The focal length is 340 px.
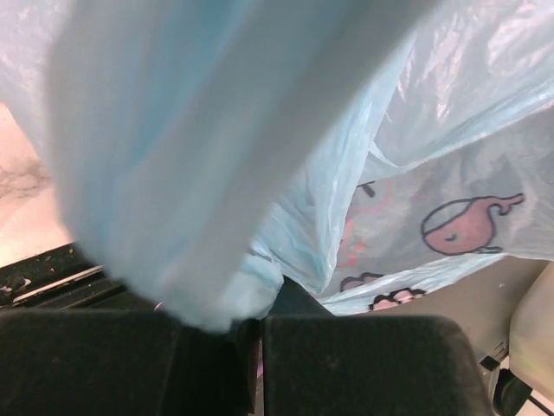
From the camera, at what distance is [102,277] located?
23.1 centimetres

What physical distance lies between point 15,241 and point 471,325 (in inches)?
26.36

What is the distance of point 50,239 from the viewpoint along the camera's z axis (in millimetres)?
203

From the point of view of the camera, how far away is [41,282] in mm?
221

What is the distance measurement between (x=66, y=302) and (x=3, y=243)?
52mm

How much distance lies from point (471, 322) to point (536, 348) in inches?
7.53

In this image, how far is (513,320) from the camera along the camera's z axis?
0.699 metres

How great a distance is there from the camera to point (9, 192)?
18.5 centimetres

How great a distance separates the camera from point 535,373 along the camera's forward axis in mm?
681

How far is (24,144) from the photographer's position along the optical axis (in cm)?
18.2

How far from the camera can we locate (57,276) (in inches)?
8.83

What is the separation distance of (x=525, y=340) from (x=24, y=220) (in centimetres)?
84.8

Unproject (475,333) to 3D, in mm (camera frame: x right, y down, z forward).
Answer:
(365, 225, 624)

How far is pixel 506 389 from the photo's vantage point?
2.506 feet

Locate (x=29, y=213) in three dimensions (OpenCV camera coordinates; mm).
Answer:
(-144, 1, 193)

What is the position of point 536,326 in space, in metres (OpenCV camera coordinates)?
(0.507, 0.225, 0.661)
